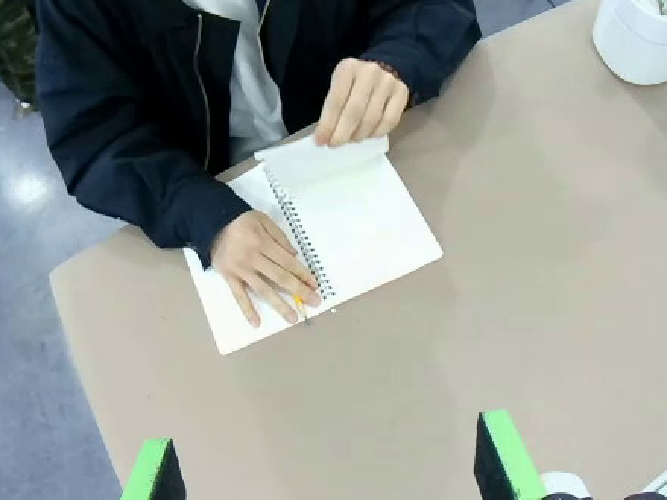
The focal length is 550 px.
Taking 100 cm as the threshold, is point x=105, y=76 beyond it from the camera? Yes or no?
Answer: no
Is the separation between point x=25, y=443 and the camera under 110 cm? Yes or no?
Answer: no
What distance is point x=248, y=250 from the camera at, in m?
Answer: 0.581 m
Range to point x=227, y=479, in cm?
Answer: 55.2 cm
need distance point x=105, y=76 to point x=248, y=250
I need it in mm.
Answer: 271 mm
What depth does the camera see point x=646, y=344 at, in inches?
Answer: 22.0 in
